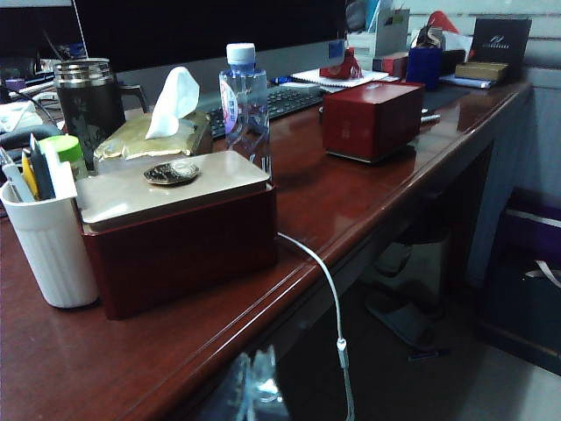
The side-to-side move that centers the gripper on the pen holder at (46, 224) is 7 in to the left.
Looking through the camera, the pen holder at (46, 224) is about 12 in away.
